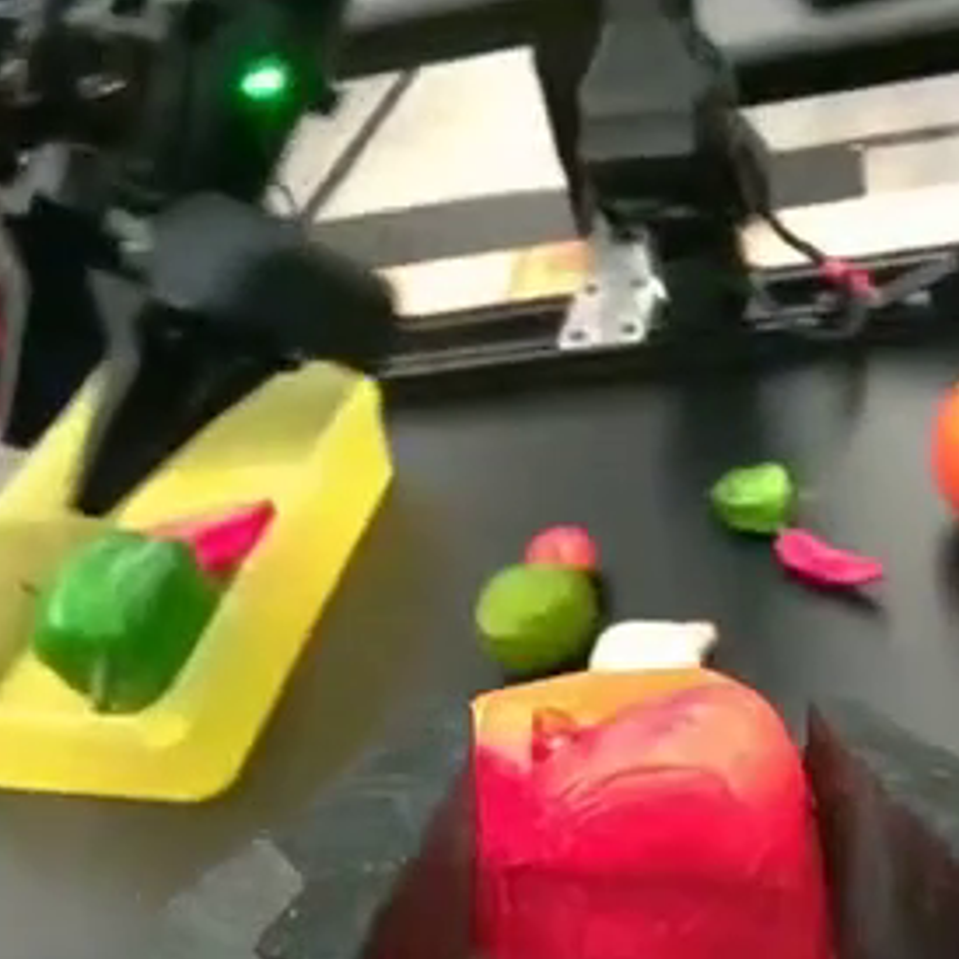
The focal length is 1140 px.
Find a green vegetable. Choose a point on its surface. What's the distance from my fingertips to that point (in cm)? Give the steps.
Where the fingertips would meet: pixel (647, 744), depth ≈ 11.0 cm
Green vegetable: pixel (131, 600), depth ≈ 50.9 cm
Forward = object depth - fingertip depth = 50.9 - 11.0 = 39.9 cm
Right of the fingertips ≈ -19.5 cm
Down from the fingertips ≈ 0.5 cm
Total distance = √(forward² + right² + down²) = √(39.9² + (-19.5)² + 0.5²) = 44.4 cm
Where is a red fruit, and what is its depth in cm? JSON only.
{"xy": [558, 547], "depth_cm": 51.0}
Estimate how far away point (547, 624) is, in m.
0.476
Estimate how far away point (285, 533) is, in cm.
52.8
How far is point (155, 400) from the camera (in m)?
0.322
